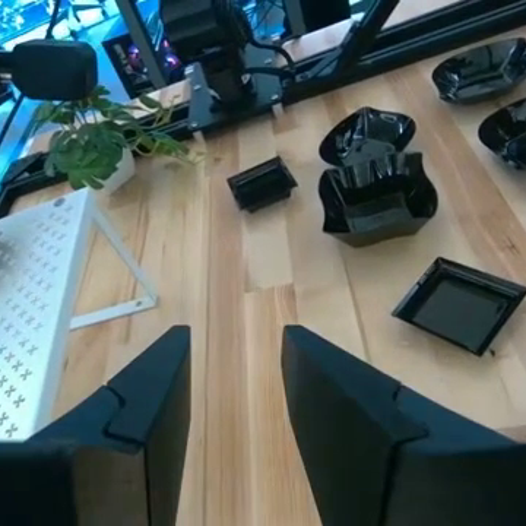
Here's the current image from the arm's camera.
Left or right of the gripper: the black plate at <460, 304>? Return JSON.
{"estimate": "right"}
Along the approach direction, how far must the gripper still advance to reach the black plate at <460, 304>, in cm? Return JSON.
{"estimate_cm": 20.3}
